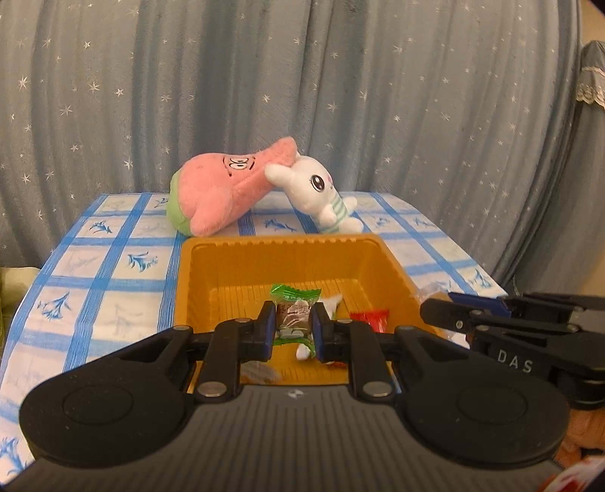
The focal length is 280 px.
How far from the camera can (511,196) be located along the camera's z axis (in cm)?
90.0

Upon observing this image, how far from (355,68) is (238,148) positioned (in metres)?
0.340

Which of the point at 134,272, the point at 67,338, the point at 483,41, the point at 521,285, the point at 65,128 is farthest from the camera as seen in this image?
the point at 521,285

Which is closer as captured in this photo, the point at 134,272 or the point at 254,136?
the point at 134,272

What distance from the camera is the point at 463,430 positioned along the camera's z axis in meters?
0.040

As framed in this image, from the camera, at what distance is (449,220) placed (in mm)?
1026

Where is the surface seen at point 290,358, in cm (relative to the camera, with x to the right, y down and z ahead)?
(-0.5, 12.8, 28.8)

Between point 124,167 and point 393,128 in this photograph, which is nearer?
point 124,167

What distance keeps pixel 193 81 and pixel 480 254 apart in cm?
124.0

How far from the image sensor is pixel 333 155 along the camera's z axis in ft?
2.258

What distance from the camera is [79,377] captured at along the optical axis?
0.051 m

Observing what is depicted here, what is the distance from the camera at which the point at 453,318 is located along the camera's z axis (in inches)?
6.13

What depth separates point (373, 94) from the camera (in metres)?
0.658

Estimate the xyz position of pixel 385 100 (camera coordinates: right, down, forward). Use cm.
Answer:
(24.4, -37.7, 67.2)

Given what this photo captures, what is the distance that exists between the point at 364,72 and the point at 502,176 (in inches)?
29.69

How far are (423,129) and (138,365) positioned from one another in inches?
34.25

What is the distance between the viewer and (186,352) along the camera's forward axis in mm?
84
